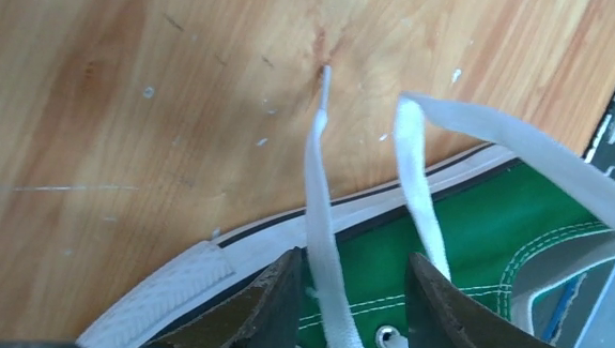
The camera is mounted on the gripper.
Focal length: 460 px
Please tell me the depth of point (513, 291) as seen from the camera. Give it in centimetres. 17.5
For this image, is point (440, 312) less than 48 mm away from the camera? no
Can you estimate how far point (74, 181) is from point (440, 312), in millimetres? 108
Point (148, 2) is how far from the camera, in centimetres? 13.6
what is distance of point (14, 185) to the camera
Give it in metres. 0.132
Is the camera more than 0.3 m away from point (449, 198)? no
